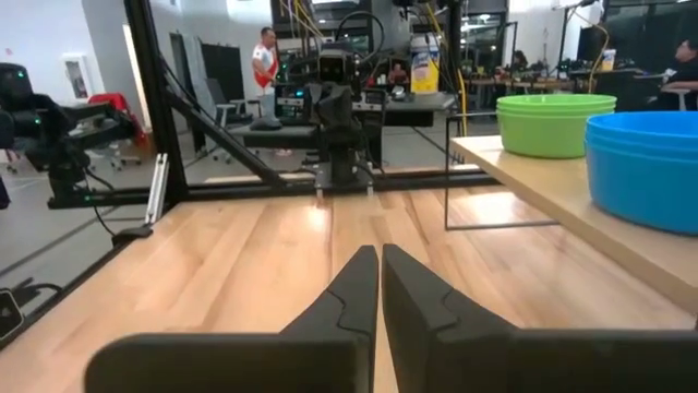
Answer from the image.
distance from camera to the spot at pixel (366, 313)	6 cm
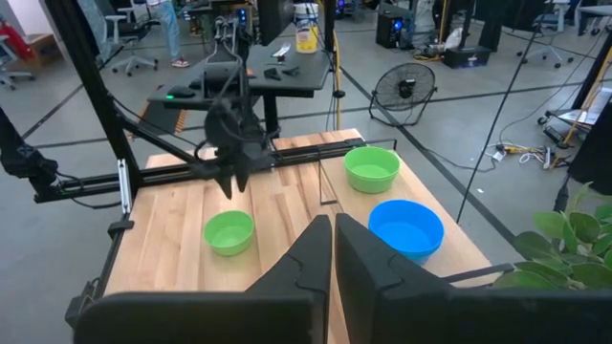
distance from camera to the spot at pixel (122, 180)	85 cm
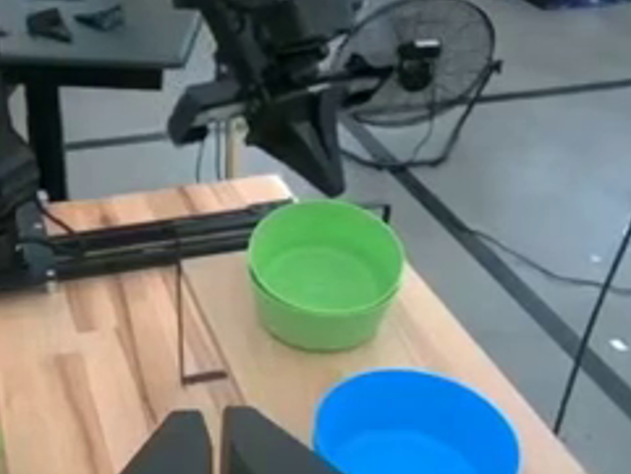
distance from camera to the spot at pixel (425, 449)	57 cm
